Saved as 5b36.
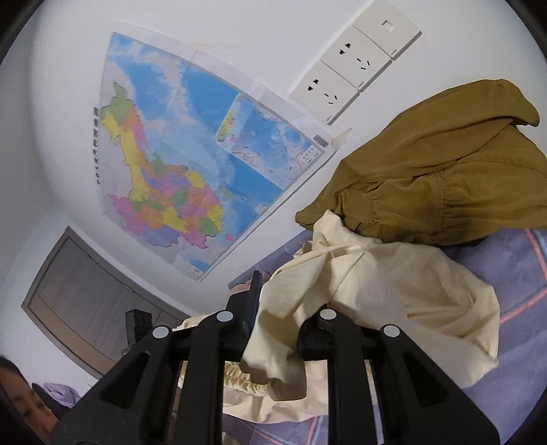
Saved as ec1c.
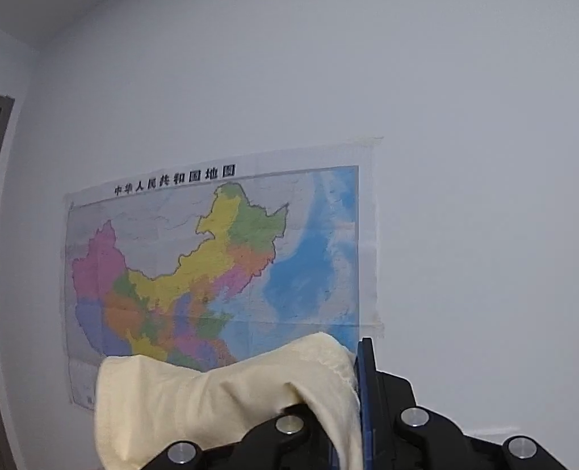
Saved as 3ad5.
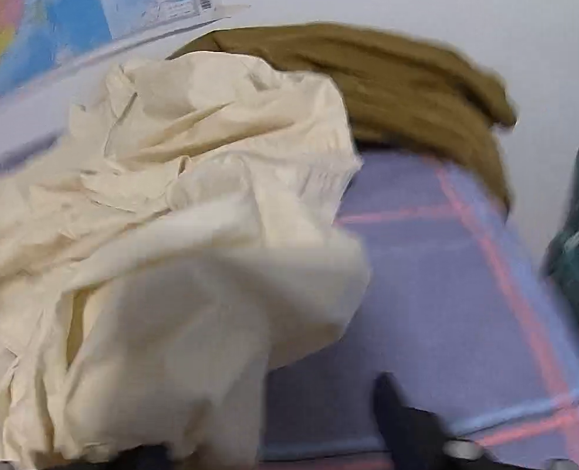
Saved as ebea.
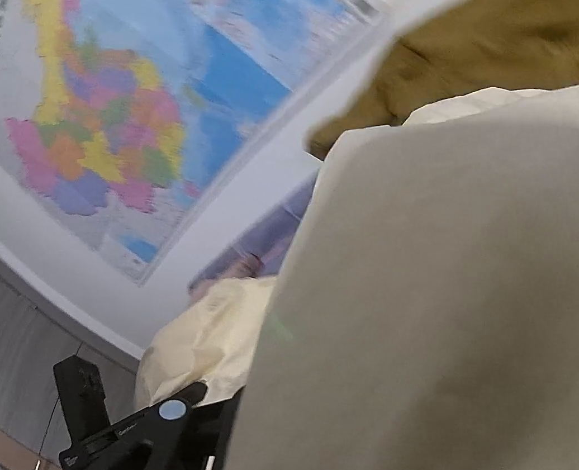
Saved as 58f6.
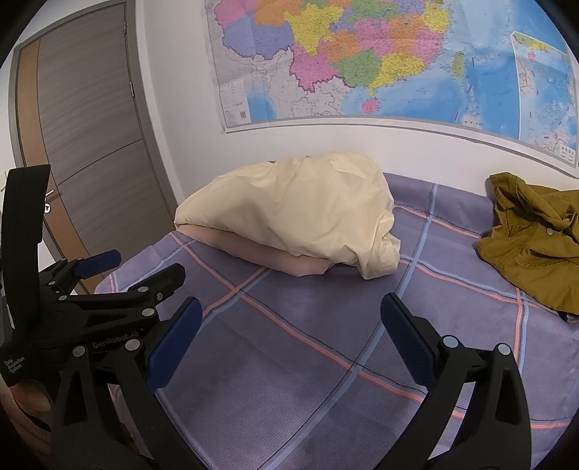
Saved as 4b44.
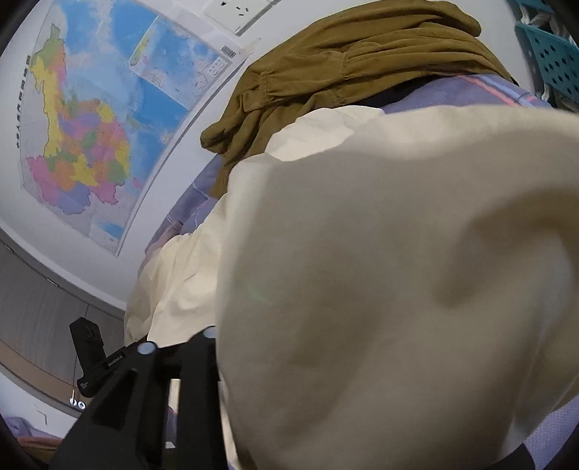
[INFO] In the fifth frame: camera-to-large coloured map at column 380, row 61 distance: 27 cm
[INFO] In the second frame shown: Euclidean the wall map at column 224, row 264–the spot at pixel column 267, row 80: 40 cm
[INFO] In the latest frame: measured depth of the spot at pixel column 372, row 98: 19 cm
